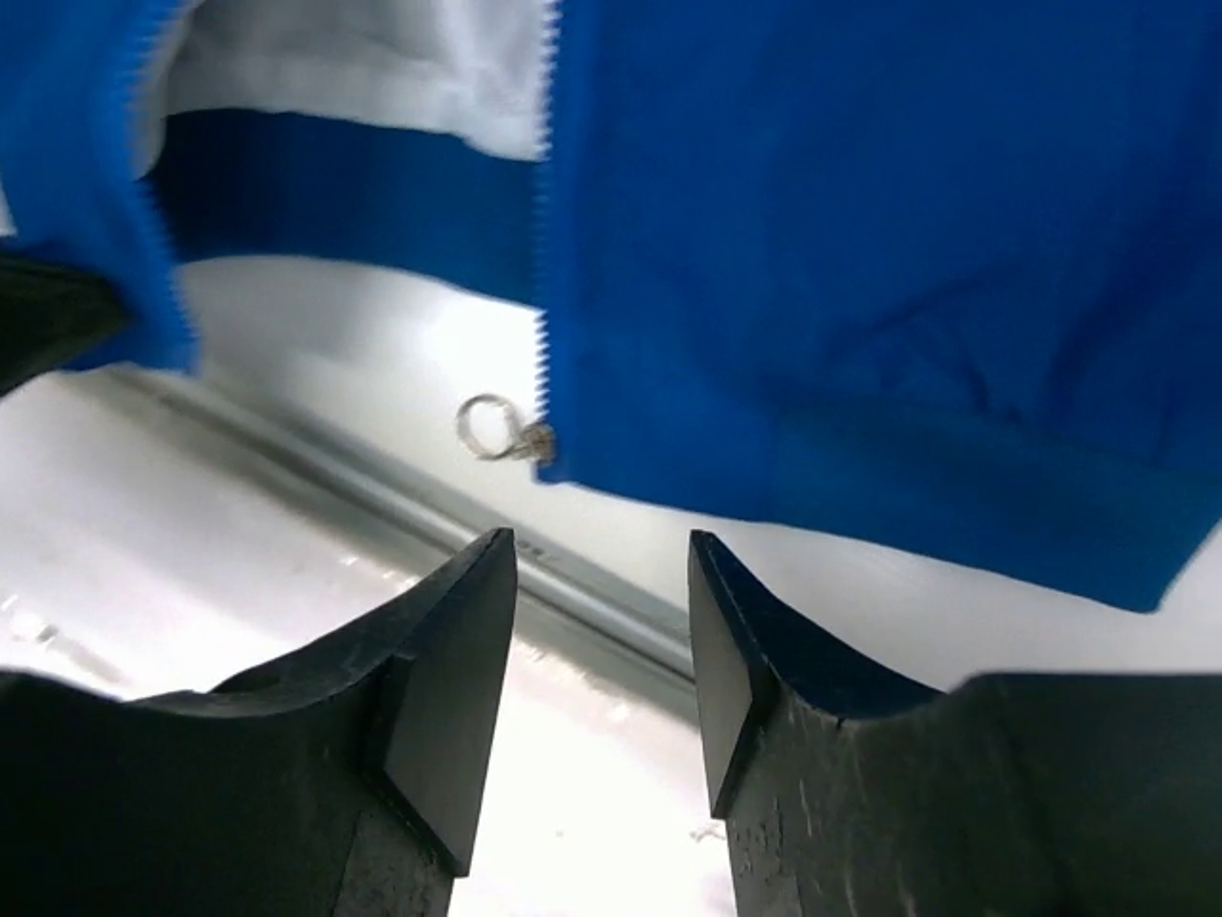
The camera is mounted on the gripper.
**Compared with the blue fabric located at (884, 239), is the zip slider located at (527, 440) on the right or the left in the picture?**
left

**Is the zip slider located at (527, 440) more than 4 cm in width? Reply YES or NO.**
NO

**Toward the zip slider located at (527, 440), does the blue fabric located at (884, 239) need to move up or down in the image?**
down

